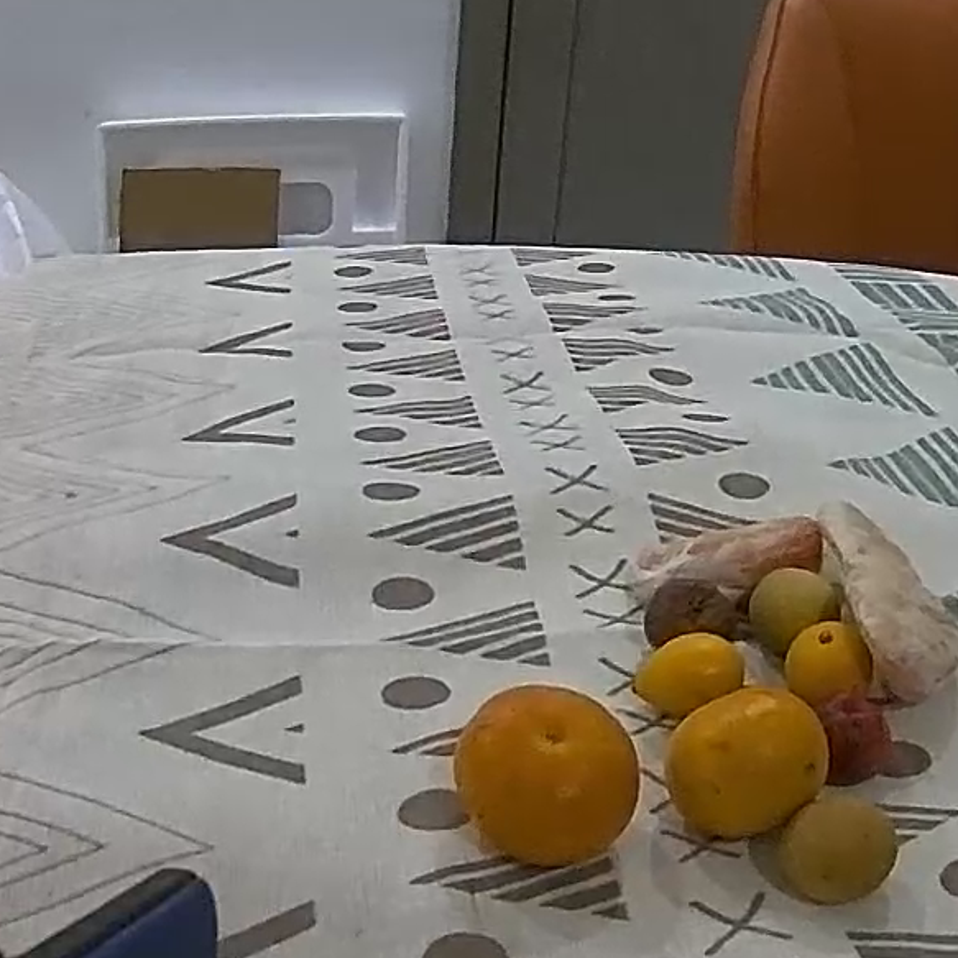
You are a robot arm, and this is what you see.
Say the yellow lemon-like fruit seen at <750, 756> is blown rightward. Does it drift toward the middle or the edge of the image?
the edge

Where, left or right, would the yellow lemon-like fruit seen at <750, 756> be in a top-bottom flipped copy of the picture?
right

